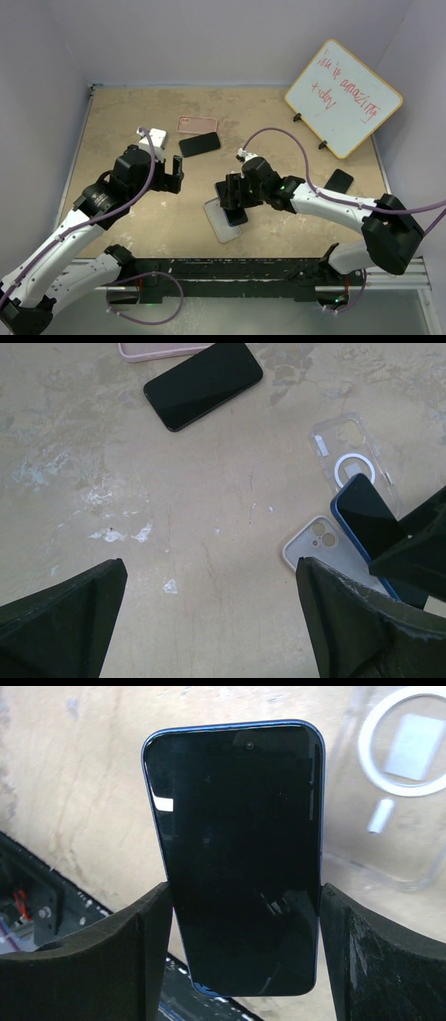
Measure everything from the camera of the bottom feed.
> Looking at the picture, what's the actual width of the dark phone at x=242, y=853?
7.0 cm
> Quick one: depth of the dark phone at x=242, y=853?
13.3 cm
